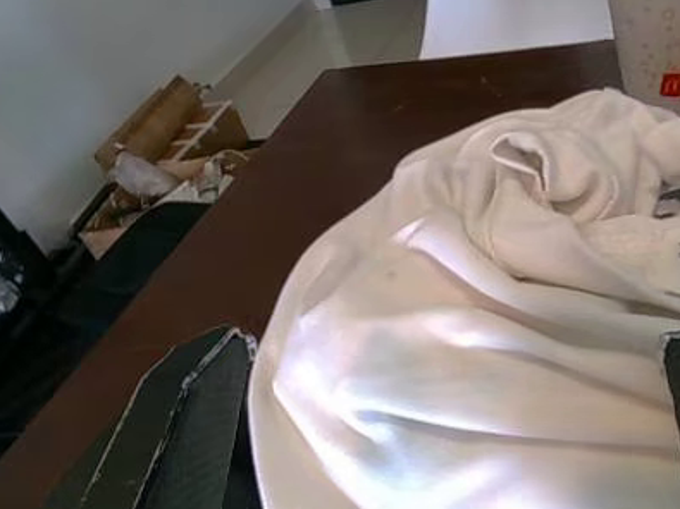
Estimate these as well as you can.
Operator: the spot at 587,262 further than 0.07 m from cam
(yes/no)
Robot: Yes
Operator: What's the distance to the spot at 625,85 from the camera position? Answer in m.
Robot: 0.506
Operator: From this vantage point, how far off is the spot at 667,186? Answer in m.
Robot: 0.213
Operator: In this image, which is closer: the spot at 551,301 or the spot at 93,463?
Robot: spot at 93,463
